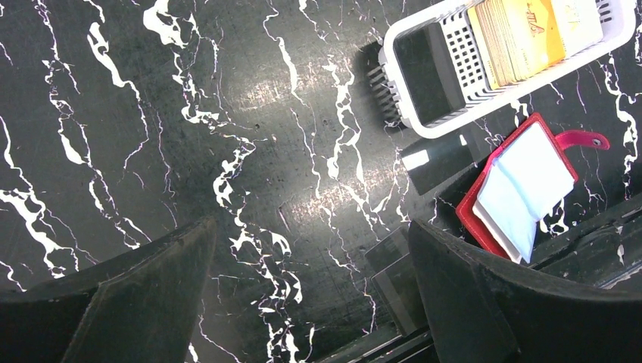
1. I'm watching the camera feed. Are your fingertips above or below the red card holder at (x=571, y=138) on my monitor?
Below
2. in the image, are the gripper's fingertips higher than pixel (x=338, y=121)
No
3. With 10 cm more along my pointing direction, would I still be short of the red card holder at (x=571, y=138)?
Yes
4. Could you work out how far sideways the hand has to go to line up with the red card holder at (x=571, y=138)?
Right by 30 cm
